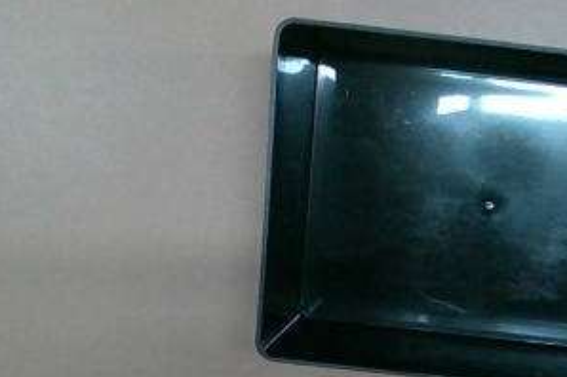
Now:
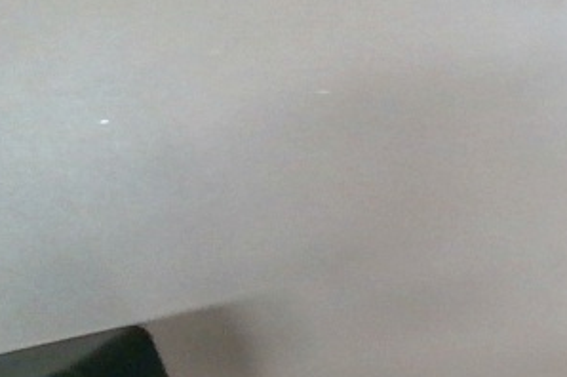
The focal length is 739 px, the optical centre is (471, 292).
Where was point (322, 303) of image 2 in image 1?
[100, 144]
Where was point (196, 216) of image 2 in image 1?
[20, 49]
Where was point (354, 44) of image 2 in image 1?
out of view
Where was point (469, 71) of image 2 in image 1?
out of view
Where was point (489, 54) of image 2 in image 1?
out of view
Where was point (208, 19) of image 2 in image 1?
out of view
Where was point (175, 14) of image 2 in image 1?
out of view
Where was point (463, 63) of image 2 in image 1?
out of view
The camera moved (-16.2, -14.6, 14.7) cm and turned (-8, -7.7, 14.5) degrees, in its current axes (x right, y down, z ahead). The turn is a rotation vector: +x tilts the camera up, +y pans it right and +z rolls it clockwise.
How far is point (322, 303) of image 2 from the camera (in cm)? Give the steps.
Match in image 1: (100, 144)
Lens distortion: small
With the camera's turn undone = (100, 144) rotated by (8, 7.7, -14.5) degrees = (171, 130)
Parallax in y = 130 - 303 = -173 px
Pixels from centre = 130 - 292 = -162 px
Depth = (focal length · move down - pixels from centre · move ahead) / parallax = (739 · (-14.6) - (-162) · 14.7) / (-173) = (-10789.4 - (-2381.4)) / (-173) = -8408 / (-173) = 48.6 cm
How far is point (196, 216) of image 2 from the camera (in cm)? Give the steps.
Match in image 1: (20, 49)
Lens distortion: too large to triangulate
Depth ≈ 47.5 cm
